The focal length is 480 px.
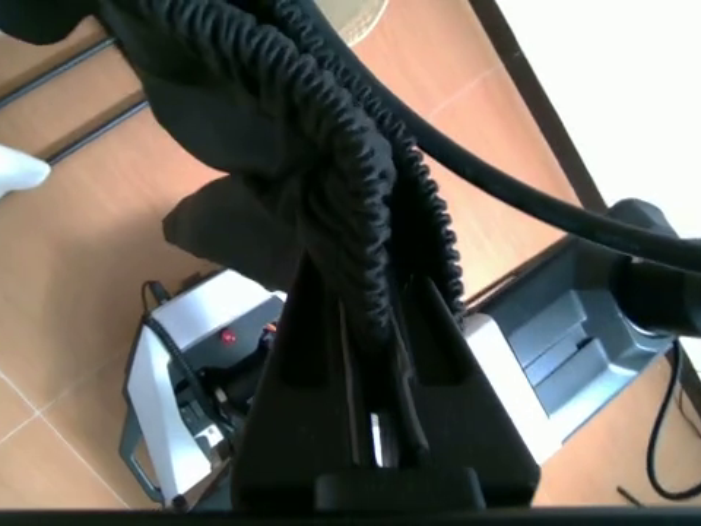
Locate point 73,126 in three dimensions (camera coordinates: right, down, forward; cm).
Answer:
(-64.9, -32.0, 107.3)

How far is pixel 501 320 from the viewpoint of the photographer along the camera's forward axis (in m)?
0.408

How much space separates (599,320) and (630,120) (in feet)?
3.871

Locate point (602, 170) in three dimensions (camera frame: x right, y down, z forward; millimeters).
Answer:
(785, -291, 1545)

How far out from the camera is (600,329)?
1.412 feet

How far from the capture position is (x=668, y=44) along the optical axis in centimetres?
117.5

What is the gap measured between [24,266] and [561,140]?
5.114ft

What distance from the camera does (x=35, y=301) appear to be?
104.5 centimetres

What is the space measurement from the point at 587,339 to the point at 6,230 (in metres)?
1.158

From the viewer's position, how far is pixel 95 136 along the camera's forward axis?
3.544 ft

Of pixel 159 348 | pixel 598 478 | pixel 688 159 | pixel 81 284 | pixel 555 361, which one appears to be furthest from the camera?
pixel 598 478

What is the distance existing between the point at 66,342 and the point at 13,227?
288mm

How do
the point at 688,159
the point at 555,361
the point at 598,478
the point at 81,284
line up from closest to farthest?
1. the point at 555,361
2. the point at 81,284
3. the point at 688,159
4. the point at 598,478

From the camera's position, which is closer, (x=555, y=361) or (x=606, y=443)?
(x=555, y=361)

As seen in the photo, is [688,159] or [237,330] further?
[688,159]

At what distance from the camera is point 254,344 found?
3.251ft

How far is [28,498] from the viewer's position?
1.034 meters

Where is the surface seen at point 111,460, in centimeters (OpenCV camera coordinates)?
(-57.1, 47.4, 110.0)

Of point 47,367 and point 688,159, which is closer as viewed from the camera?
point 47,367

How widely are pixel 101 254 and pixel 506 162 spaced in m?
1.192

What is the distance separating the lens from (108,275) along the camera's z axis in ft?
3.612

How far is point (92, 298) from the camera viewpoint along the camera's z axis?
3.572 ft

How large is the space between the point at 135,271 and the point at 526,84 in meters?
1.275
